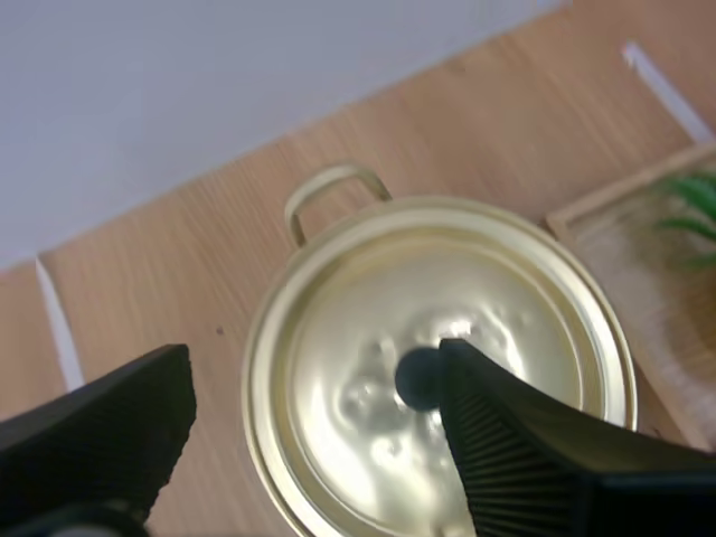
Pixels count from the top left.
[request] What distance is the knob at (416, 379) from the camera at, in cm? Write numbers in words.
[reply] seventeen centimetres
[request] what depth is the spot at pixel (389, 439) at
Use cm. Write numbers in words.
[reply] nineteen centimetres
[request] please estimate depth for the lid at (505, 290)
Use cm. Write numbers in words.
[reply] twenty centimetres
[request] Can you tell how far the spot at pixel (50, 330) is from the camera, in cm? Write numbers in words.
[reply] thirty centimetres
[request] How far do you reckon the lid at (505, 290) is from the spot at pixel (50, 330), in cm? Write numbers in words.
[reply] thirty-one centimetres
